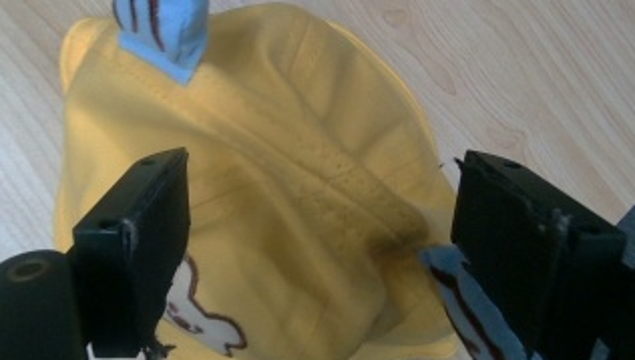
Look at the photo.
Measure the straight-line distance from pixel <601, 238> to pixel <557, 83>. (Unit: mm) I get 256 mm.
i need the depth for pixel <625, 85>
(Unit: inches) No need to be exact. Somewhere near 12 in.
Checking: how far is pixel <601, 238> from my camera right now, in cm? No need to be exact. 7 cm or so.
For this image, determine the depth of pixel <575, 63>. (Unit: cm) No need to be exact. About 29 cm from the camera.
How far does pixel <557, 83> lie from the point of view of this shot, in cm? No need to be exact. The depth is 29 cm.
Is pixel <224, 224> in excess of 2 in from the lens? Yep.
